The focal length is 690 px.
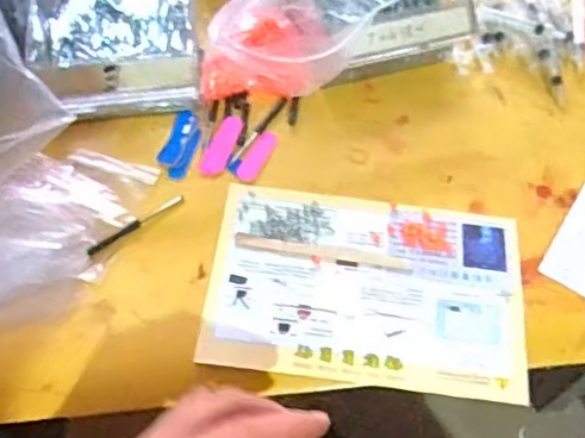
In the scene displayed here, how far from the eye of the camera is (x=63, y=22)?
1.803 feet

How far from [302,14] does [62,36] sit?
189mm

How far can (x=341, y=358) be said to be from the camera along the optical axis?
1.419 ft

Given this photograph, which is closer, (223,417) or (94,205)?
(223,417)

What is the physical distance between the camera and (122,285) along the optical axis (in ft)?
1.495

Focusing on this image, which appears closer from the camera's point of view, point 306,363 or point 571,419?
point 306,363

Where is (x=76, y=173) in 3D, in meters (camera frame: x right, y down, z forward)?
(-0.155, -0.033, 0.496)

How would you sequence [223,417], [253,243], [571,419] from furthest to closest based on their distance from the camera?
[571,419]
[253,243]
[223,417]

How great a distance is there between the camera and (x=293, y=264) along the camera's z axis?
468 mm

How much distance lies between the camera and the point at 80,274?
0.456 meters

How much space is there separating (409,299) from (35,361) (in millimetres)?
242

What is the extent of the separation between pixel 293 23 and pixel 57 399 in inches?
12.28

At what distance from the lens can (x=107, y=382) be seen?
1.410 feet

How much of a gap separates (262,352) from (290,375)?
0.073 ft

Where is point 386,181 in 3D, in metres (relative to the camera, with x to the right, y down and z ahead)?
(0.069, -0.028, 0.508)

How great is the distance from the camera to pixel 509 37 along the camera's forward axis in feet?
1.936

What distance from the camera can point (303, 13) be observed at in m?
0.521

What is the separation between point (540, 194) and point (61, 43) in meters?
0.383

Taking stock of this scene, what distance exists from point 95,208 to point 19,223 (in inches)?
1.98

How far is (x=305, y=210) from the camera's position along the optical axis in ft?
1.611

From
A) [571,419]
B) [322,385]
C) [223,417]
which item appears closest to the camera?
[223,417]

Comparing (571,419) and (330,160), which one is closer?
(330,160)

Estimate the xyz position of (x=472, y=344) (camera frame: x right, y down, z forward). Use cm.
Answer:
(11.4, 8.0, 43.9)
